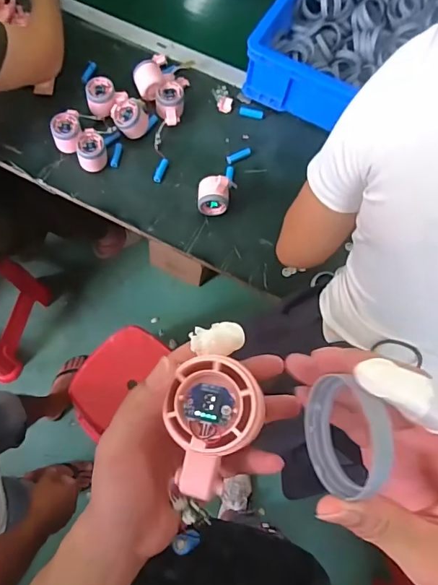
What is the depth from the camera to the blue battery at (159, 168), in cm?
89.6
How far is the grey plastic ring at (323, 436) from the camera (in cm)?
20.7
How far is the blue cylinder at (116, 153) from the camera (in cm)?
89.8
